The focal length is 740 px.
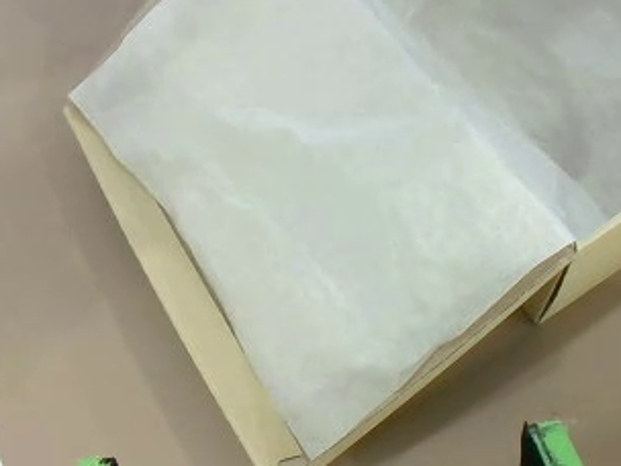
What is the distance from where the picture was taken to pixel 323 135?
1.529 ft

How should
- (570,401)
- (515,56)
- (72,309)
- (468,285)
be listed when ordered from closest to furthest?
(468,285) < (570,401) < (72,309) < (515,56)

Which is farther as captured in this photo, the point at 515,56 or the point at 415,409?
the point at 515,56

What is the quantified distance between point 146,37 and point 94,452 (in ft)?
0.967

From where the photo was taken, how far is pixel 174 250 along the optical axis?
0.510 m

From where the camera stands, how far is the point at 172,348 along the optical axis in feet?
1.628

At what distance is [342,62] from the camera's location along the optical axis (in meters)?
0.463

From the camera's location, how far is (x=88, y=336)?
0.507 m

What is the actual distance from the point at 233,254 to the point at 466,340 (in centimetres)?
18.4

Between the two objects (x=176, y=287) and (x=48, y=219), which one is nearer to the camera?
(x=176, y=287)

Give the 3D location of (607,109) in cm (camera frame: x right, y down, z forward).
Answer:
(23.3, -9.9, 54.5)

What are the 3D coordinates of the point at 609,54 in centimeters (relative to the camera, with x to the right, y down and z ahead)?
(24.1, -14.7, 55.4)

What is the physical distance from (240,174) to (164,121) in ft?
0.293

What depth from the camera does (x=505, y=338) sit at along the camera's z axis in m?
0.474

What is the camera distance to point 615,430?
17.17 inches

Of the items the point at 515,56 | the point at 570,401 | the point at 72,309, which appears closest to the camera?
the point at 570,401

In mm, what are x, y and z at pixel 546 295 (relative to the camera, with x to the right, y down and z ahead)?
(142, 37, 428)

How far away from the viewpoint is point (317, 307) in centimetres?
45.7

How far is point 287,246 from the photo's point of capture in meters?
0.475

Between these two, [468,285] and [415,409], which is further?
[415,409]

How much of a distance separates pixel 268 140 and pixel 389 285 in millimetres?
135

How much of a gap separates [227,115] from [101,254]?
14.0cm

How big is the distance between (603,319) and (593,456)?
0.310 feet
